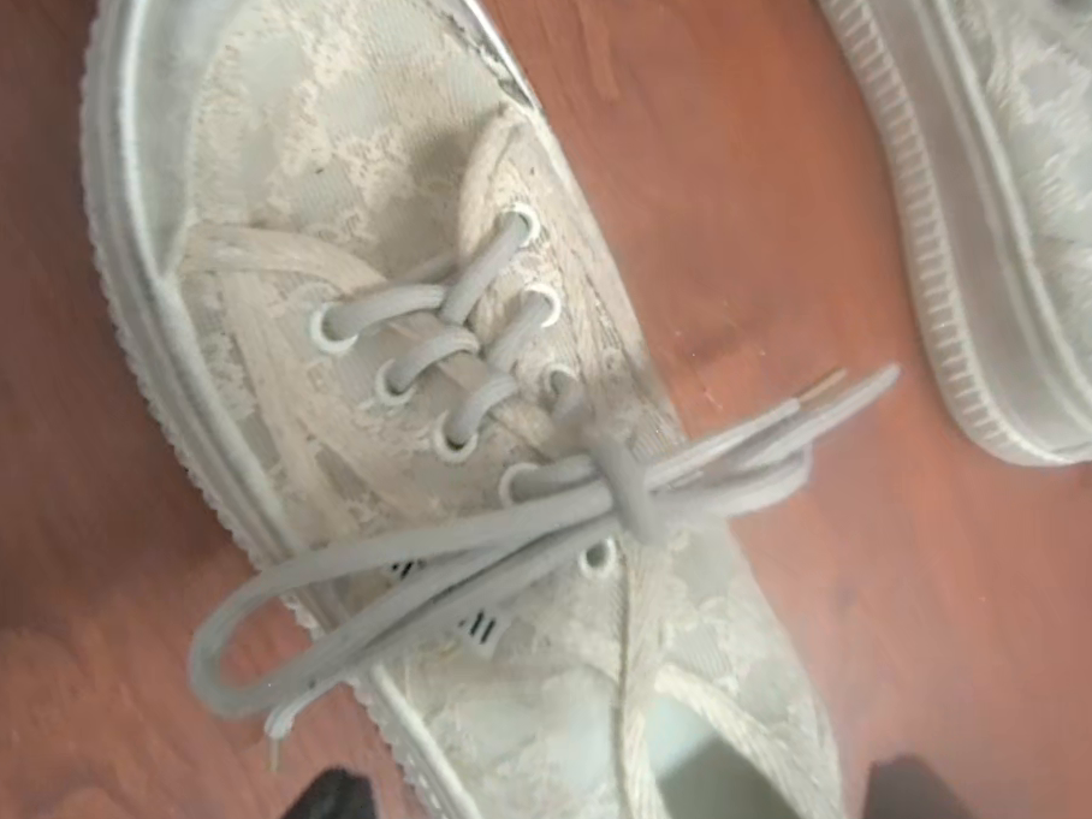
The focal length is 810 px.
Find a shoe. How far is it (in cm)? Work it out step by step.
Position in the image: (369, 304)
Edge pixels: (86, 103), (843, 811)
Apparent size = √((843 − 86)² + (811 − 103)²) = 1036 px
Actual size ≈ 19.0 cm
Distance from the camera = focal length × actual size / apparent size = 810 × 19.0 / 1036 = 14.9 cm
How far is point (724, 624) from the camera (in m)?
0.16
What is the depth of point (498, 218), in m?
0.17
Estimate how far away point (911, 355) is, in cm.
26.1
